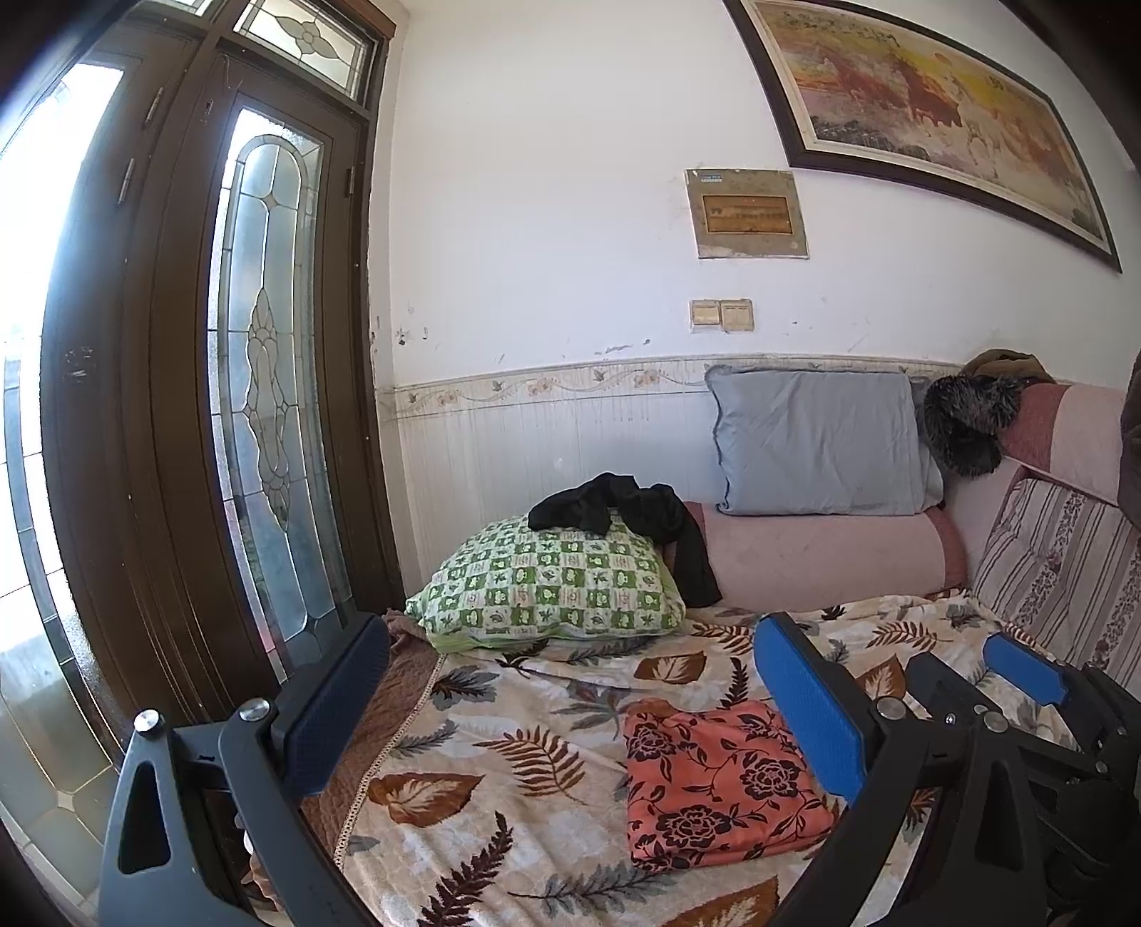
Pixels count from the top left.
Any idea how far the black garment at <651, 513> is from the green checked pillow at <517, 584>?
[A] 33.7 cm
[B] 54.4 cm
[A] 33.7 cm
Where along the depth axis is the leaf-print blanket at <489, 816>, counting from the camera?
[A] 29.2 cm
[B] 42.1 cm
[B] 42.1 cm
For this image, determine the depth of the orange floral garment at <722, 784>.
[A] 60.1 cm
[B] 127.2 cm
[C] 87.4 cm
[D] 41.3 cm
[D] 41.3 cm
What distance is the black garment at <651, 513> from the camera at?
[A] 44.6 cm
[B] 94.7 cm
[B] 94.7 cm
